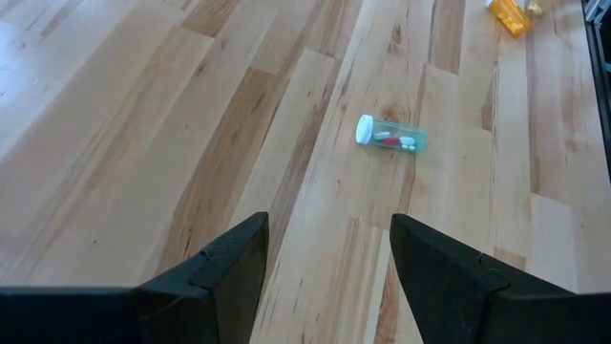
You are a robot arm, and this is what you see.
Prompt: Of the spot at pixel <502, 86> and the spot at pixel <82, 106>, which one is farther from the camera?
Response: The spot at pixel <502, 86>

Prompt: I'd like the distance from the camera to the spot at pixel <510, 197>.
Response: 29.9 centimetres

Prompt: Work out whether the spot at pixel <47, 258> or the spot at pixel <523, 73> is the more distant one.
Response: The spot at pixel <523, 73>

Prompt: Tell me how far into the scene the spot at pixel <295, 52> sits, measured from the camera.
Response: 32.5 centimetres

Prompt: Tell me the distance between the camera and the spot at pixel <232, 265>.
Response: 6.7 centimetres

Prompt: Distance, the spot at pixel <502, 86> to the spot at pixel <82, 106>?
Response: 43.5 centimetres

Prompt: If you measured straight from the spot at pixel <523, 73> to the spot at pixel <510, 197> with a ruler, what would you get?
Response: 17.8 centimetres

